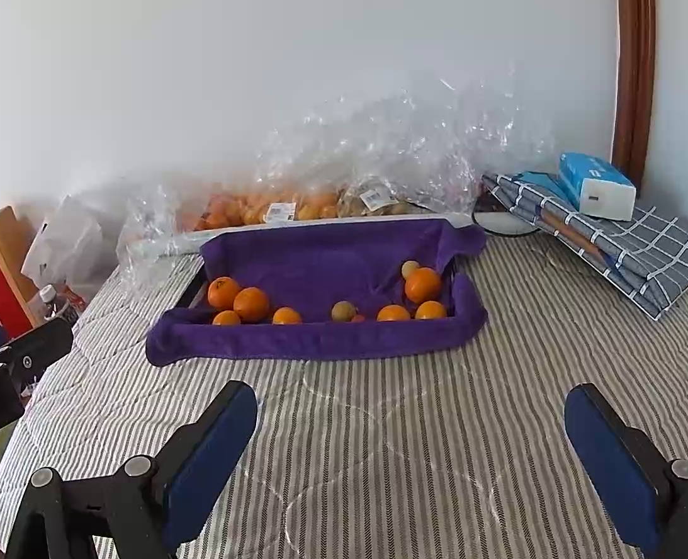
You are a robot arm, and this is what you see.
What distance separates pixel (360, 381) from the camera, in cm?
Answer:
The depth is 35.4 cm.
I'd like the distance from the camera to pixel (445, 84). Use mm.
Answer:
About 586 mm from the camera.
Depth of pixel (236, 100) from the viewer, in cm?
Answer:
I'd estimate 63.1 cm.
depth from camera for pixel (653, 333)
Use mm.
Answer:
The depth is 318 mm.
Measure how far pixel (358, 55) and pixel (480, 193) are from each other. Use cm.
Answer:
roughly 31.1 cm
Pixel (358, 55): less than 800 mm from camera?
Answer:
Yes
